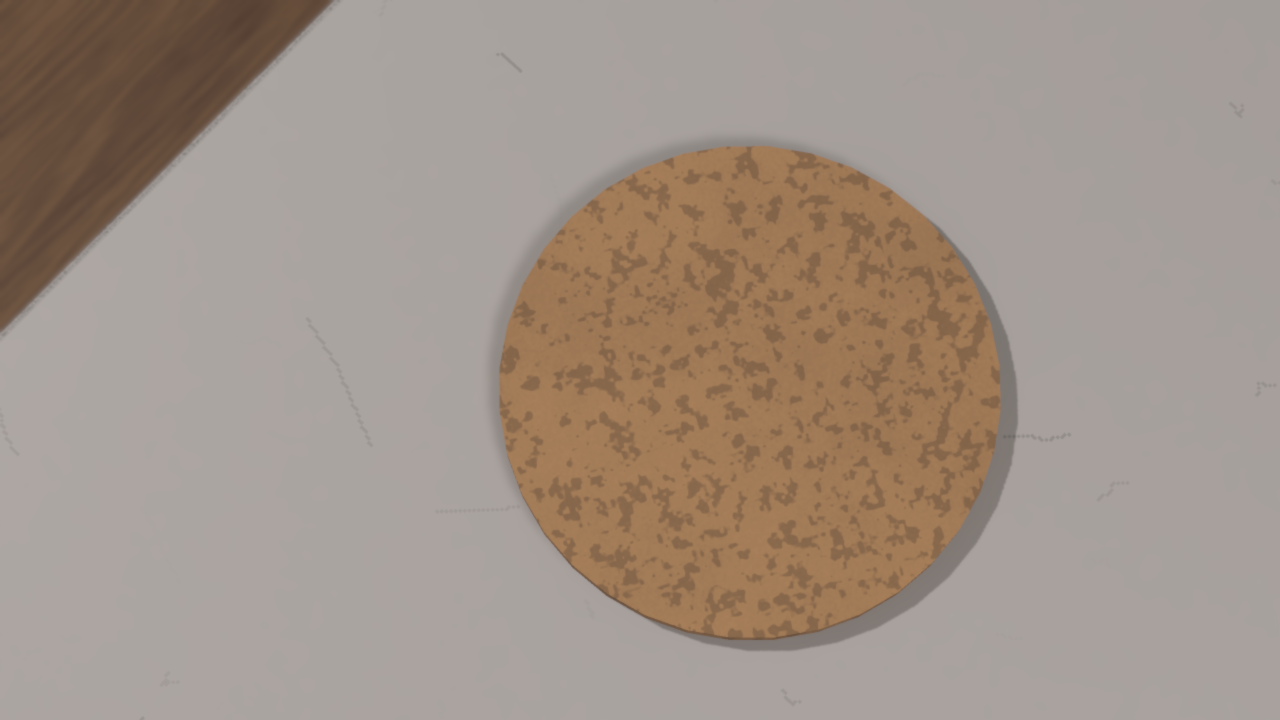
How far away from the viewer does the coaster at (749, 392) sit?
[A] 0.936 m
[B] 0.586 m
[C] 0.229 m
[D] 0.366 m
[B]
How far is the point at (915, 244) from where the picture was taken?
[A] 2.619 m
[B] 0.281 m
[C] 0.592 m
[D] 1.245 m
[C]
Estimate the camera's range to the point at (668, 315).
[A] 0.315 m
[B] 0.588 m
[B]
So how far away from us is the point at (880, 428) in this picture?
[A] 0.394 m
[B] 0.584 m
[B]
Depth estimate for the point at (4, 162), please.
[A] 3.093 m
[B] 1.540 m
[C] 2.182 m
[B]
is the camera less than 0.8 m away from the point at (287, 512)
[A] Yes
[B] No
[A]
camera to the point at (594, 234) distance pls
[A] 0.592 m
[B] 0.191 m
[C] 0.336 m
[A]
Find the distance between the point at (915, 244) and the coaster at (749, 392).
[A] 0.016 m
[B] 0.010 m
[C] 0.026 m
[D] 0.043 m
[D]
